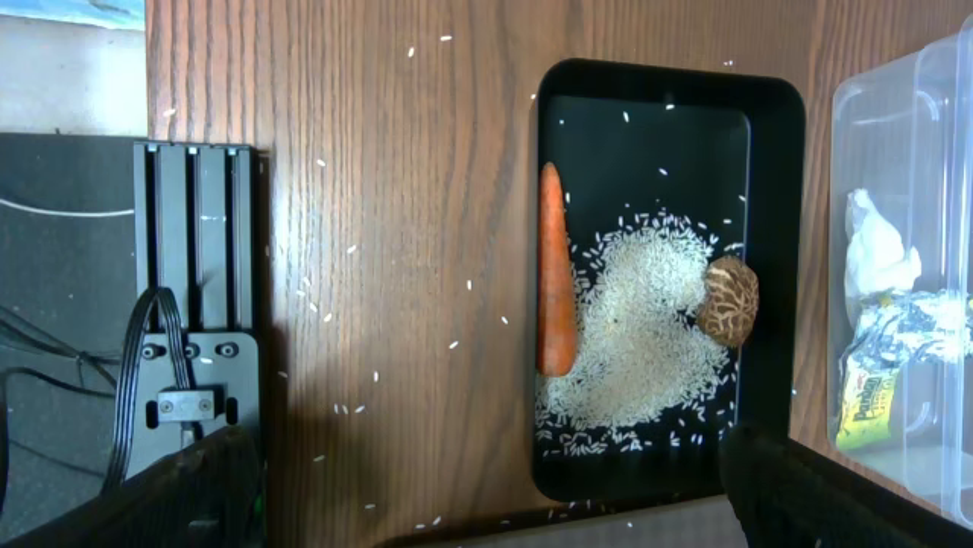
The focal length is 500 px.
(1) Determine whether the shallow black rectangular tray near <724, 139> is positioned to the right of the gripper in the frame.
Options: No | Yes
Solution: Yes
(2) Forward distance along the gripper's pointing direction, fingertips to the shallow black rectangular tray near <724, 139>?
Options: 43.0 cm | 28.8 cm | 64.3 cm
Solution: 28.8 cm
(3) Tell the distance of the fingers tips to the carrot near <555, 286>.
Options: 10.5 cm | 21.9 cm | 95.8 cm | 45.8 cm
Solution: 21.9 cm
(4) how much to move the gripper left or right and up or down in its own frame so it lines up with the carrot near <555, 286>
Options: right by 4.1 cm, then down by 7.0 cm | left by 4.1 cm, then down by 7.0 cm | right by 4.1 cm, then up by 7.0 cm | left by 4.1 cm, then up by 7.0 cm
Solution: right by 4.1 cm, then down by 7.0 cm
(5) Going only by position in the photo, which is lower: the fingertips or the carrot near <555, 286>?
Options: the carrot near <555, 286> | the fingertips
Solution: the fingertips
